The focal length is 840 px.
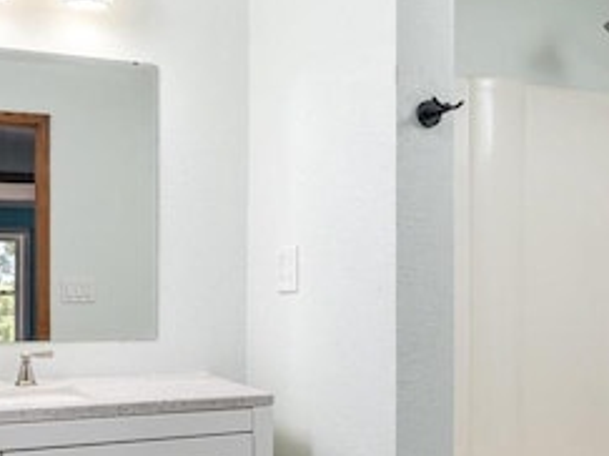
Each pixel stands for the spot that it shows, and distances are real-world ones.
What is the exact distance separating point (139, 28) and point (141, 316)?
0.79 m

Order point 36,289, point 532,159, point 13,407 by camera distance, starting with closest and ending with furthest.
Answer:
point 13,407
point 36,289
point 532,159

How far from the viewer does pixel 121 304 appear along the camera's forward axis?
90.8 inches

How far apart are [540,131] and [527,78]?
190mm

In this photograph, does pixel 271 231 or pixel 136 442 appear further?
pixel 271 231

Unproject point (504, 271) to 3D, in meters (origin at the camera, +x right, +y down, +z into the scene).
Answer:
(0.68, 0.16, 2.88)

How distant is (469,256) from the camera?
283 cm

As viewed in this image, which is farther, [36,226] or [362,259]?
[36,226]

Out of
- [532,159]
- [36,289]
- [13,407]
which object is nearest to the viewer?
[13,407]

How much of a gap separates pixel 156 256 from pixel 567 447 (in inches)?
63.6

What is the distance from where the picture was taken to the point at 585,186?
10.0 ft

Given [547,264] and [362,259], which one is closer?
[362,259]

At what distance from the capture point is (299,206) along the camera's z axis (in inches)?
84.5

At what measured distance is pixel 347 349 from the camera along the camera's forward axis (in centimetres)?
189

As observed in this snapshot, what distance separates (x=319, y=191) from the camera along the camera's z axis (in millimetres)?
2043

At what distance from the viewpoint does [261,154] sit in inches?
94.0

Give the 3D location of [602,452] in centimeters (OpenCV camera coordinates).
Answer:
(107, 81, 298)

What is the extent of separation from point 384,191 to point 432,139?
15 cm

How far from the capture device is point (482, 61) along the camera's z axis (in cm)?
294

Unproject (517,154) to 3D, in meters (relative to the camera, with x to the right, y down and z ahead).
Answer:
(0.72, -0.24, 2.93)

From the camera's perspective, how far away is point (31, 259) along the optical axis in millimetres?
2239

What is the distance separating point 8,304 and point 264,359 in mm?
696

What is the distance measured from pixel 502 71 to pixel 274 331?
4.29 feet
